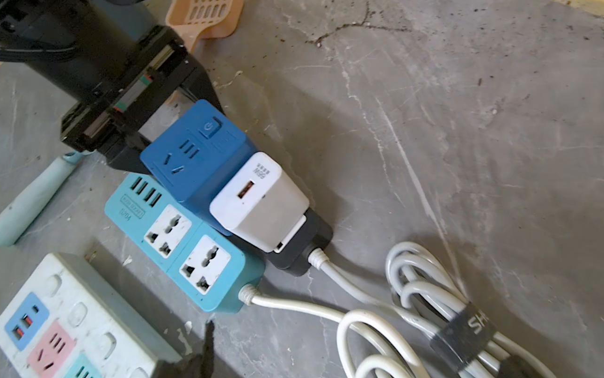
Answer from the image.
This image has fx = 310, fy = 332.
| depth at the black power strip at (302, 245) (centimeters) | 23.5 |
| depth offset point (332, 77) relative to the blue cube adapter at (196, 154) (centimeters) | 11.3 |
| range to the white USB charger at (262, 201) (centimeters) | 20.1 |
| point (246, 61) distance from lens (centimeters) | 37.7 |
